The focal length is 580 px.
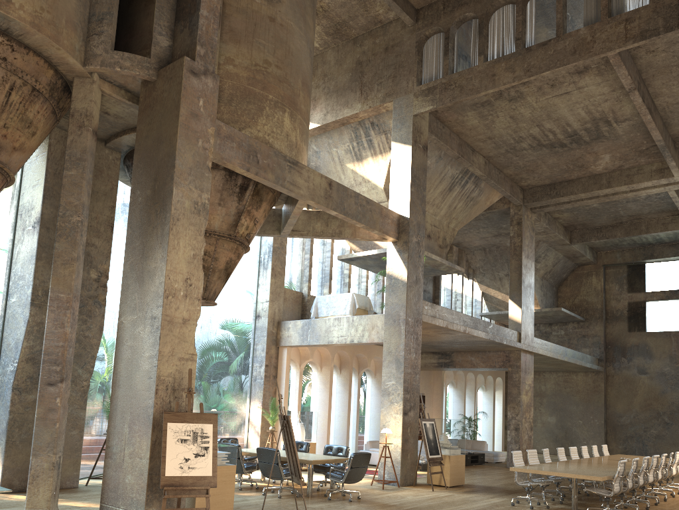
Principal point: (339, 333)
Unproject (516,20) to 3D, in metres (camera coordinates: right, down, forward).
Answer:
(3.86, -6.81, 12.67)

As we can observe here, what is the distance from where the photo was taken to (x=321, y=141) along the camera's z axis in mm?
16669

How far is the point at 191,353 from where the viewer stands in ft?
26.5

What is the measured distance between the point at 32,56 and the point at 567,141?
13.5 metres

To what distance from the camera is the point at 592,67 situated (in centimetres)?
1280

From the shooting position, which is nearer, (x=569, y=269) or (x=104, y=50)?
(x=104, y=50)

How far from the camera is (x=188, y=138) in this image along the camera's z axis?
26.8ft

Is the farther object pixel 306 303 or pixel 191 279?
pixel 306 303

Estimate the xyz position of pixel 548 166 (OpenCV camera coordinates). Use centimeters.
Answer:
(645, -516, 1796)

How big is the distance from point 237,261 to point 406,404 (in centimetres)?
497

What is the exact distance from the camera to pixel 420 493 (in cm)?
1211

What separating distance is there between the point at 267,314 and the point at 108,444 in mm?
8642

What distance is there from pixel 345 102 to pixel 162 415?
11008mm

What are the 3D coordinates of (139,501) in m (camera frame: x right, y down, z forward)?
(-2.58, 2.15, 7.51)

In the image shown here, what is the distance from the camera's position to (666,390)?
81.3ft

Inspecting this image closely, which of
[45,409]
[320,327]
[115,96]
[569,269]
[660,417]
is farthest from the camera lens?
[569,269]

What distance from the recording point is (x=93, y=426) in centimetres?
4184

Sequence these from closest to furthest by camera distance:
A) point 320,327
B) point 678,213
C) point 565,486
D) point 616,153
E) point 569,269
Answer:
point 565,486
point 320,327
point 616,153
point 678,213
point 569,269

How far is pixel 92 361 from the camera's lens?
35.5 ft

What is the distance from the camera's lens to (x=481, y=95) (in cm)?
1418

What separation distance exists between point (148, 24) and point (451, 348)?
13148 mm

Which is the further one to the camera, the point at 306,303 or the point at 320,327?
the point at 306,303

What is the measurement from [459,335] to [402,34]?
790 centimetres
